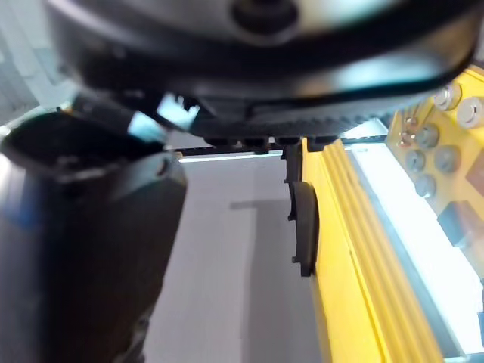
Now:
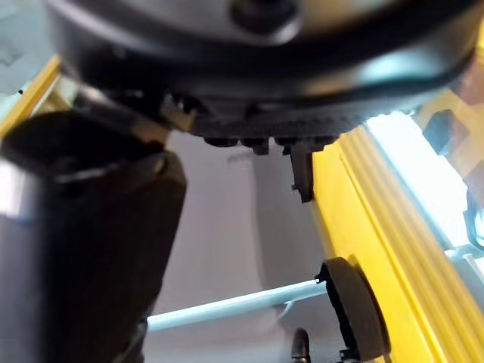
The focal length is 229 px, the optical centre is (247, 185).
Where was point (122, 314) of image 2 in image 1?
on the gripper
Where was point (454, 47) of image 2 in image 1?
on the gripper
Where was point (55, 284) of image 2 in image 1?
on the gripper
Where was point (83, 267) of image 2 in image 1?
on the gripper
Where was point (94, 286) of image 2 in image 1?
on the gripper
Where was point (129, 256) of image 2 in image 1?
on the gripper
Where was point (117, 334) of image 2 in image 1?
on the gripper
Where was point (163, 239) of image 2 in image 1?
on the gripper
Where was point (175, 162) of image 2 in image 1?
on the gripper
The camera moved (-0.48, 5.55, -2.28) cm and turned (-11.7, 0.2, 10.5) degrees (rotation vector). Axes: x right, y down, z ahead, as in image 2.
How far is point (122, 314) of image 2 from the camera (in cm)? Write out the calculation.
In image 1: it moves with the camera, so can't triangulate
Estimated depth ≈ 7.3 cm
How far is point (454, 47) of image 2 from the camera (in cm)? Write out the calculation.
In image 1: it moves with the camera, so can't triangulate
Estimated depth ≈ 4.7 cm
